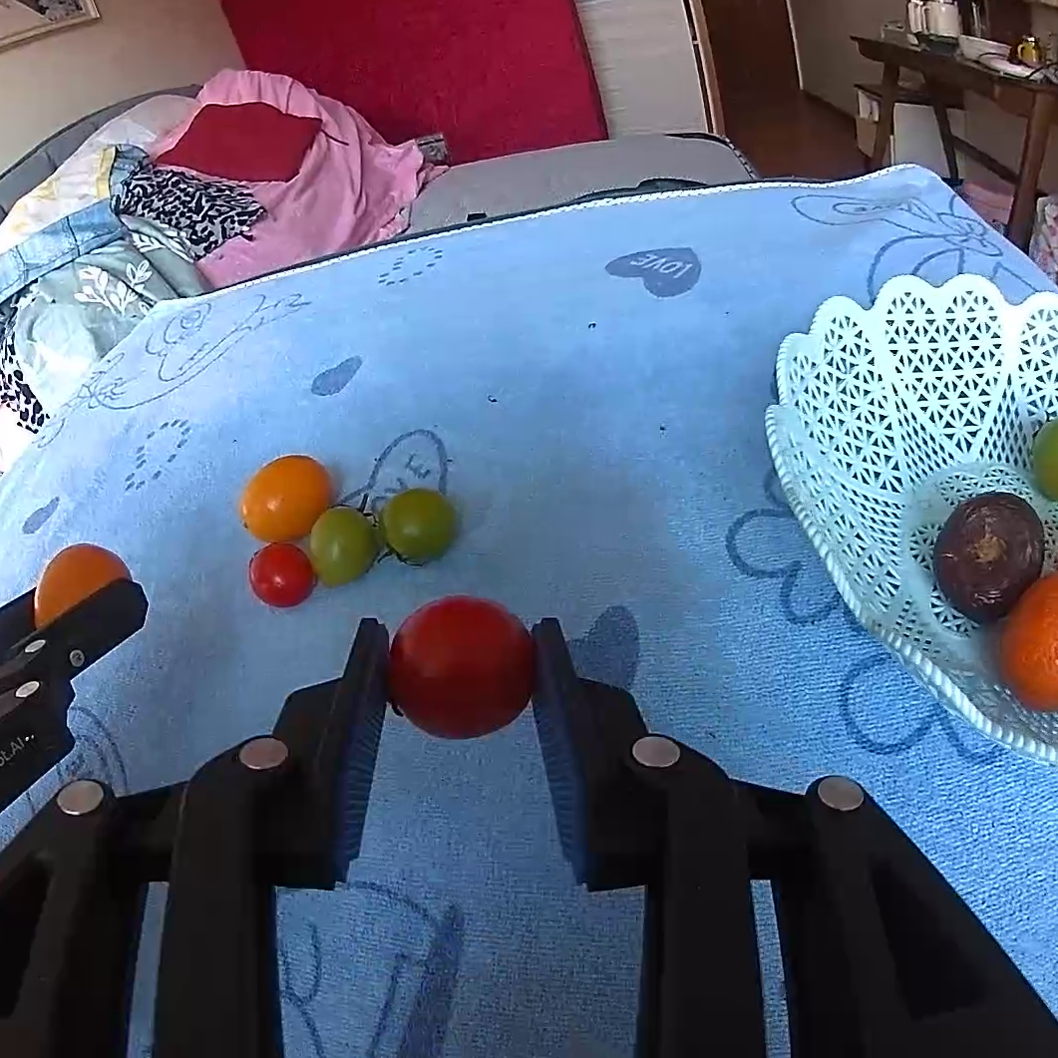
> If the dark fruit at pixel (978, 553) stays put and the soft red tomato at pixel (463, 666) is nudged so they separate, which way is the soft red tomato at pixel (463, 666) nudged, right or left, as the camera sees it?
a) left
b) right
a
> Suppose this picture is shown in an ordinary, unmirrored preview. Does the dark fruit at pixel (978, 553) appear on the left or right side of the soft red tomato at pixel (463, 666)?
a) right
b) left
a
